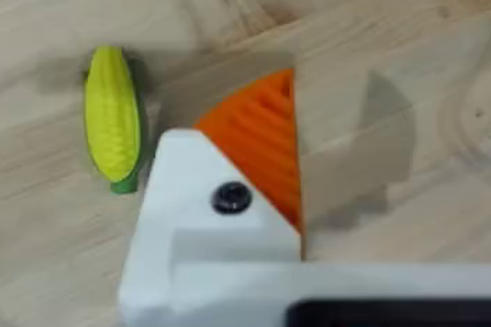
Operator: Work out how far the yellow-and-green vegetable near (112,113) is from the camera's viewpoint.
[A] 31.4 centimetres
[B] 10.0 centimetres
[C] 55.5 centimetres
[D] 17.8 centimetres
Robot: A
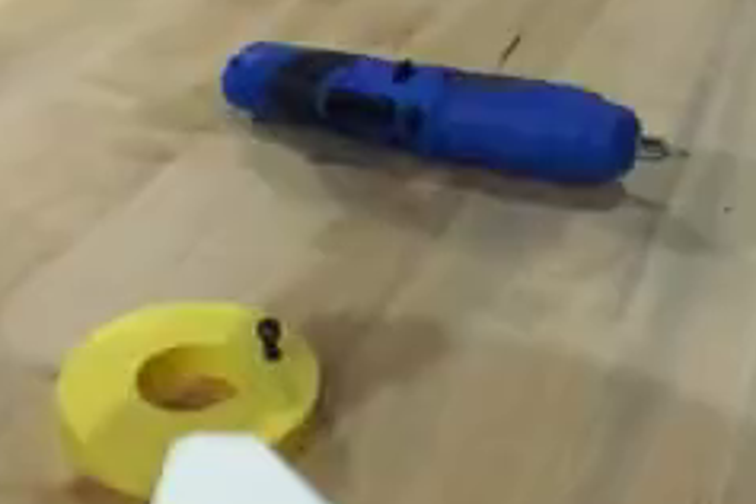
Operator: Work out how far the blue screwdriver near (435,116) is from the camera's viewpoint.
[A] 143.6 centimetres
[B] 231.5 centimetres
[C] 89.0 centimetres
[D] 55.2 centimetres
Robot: D
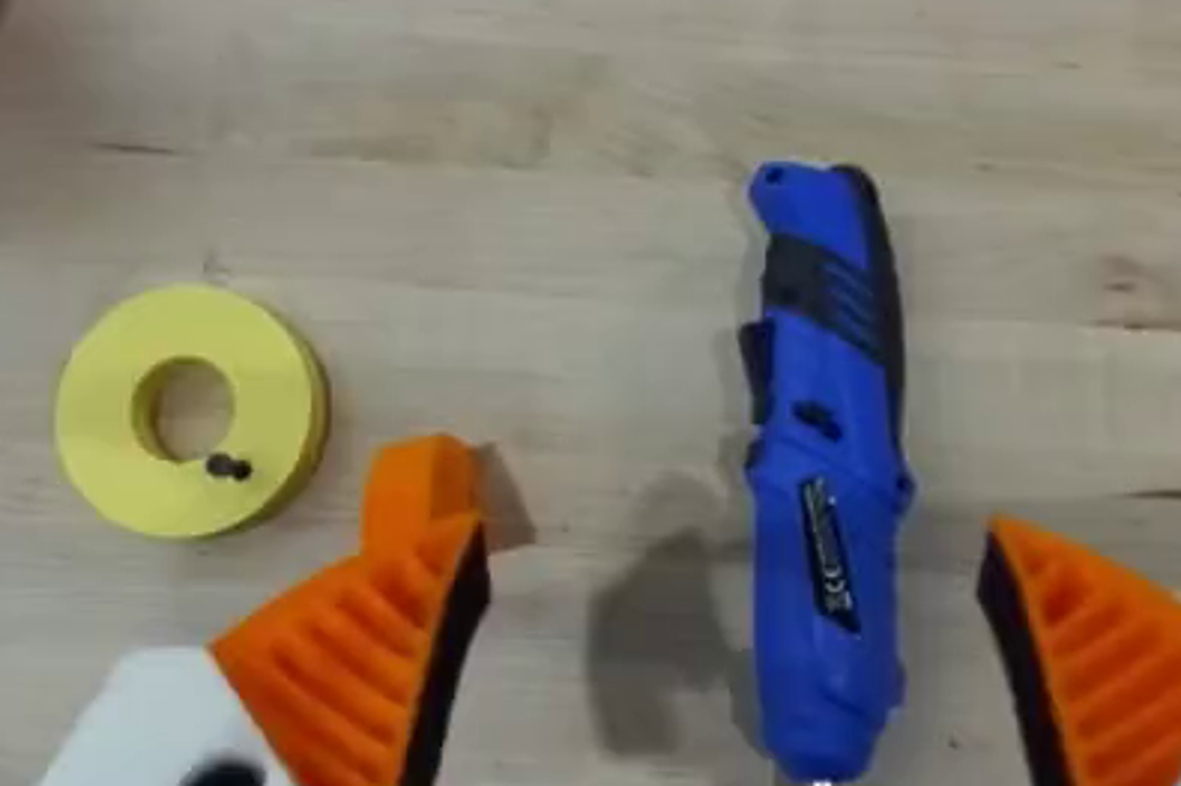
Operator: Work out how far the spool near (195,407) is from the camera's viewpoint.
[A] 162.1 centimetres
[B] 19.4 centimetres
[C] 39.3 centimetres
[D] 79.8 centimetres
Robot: C
